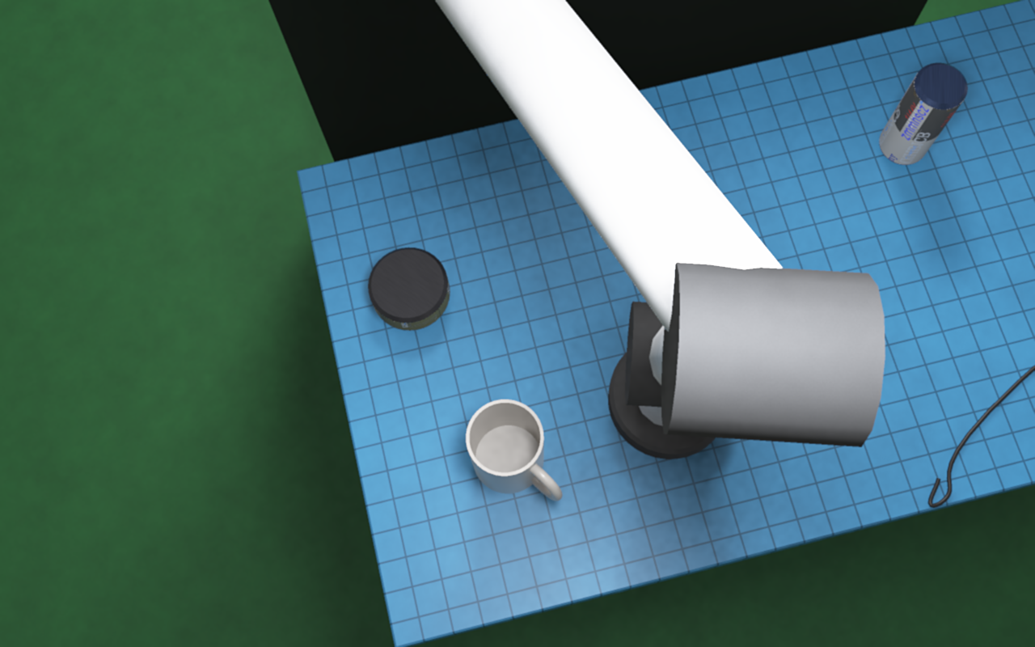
Seen from the camera, the mug near column 509, row 449 lies at a depth of 1146 millimetres.
Between the surface at column 695, row 413 and the surface at column 821, row 195, the greater distance from the camera belongs to the surface at column 821, row 195.
From where the picture was taken, the can near column 923, row 113 is about 1132 millimetres away.
In this image, the surface at column 314, row 306 is behind the surface at column 409, row 325 by roughly 818 millimetres.
Between the surface at column 175, row 357 and the surface at column 742, row 103, the one that lies farther from the camera is the surface at column 175, row 357.
From the look of it, the surface at column 623, row 419 is 1121 millimetres from the camera.
